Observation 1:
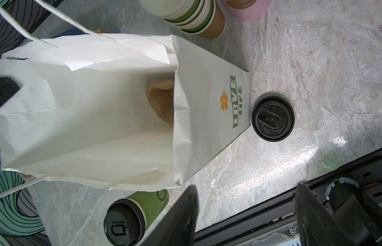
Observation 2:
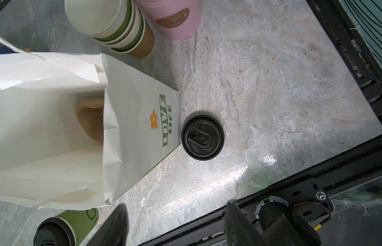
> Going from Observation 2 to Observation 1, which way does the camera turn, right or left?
left
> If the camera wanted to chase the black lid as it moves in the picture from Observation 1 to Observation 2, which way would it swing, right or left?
left
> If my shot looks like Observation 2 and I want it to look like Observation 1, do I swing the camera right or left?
left
